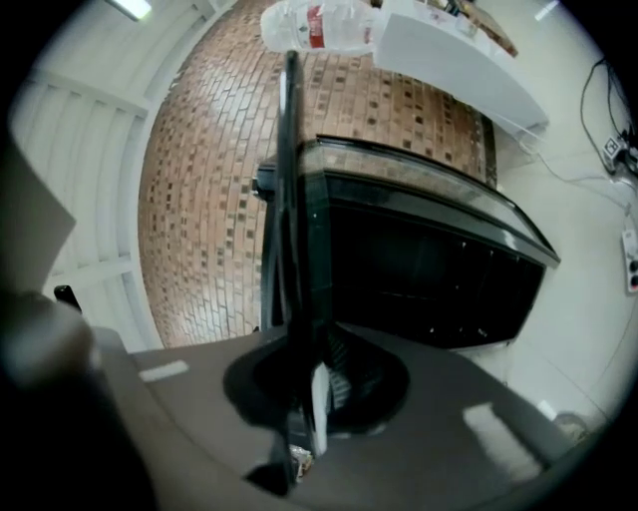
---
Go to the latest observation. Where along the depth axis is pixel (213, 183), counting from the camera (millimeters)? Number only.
620
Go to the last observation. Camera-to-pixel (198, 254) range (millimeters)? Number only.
699
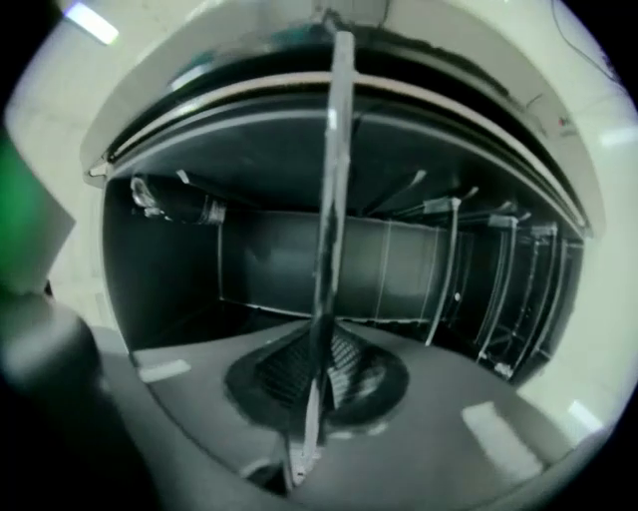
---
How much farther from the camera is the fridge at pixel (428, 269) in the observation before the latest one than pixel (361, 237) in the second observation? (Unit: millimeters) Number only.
180
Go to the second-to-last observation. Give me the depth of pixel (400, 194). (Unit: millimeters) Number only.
206
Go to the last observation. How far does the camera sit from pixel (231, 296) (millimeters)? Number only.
399
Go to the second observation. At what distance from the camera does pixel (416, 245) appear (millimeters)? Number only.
367
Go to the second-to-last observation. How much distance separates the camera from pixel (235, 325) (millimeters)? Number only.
769
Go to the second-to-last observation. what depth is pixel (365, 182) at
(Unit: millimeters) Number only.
208
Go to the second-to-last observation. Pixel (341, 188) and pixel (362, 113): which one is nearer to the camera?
pixel (341, 188)
